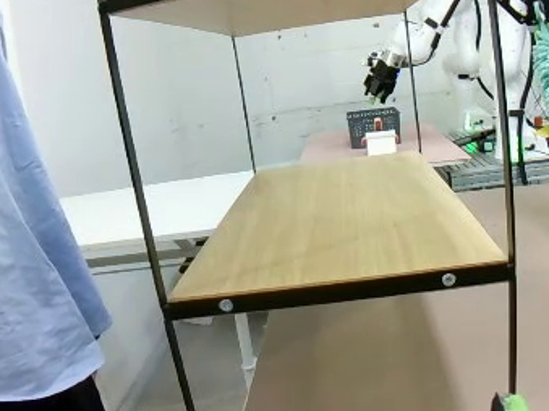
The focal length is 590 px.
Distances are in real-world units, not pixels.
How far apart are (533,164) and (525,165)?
0.100ft

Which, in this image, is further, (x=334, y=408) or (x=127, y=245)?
(x=127, y=245)

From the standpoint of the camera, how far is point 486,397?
45.0 cm

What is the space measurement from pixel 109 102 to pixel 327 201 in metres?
2.196

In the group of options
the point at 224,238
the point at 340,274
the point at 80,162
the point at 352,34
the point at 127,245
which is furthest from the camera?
the point at 352,34

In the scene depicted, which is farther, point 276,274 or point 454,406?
point 454,406

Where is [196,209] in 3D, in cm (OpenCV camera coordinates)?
(-17.5, 0.8, 131.7)

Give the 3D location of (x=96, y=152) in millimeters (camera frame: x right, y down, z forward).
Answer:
(-721, -219, 2302)

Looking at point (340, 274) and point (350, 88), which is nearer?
point (340, 274)

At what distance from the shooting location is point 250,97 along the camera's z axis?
3.629m

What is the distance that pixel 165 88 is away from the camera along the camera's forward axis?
3.477m

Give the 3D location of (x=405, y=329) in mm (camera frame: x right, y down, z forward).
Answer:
(137, 128, 592)

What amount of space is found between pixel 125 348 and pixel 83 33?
1312 mm

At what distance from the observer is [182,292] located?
346 mm

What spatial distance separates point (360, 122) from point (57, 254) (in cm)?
178.4

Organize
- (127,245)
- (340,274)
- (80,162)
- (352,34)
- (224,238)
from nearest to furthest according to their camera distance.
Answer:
(340,274)
(224,238)
(127,245)
(80,162)
(352,34)

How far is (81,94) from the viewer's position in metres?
2.239

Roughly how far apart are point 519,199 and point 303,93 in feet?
8.922

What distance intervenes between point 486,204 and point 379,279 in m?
0.740

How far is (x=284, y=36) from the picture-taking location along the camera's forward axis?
352.8 centimetres

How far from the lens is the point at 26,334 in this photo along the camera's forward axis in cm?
53.6

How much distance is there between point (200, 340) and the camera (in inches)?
99.83

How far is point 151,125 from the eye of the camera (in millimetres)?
3166
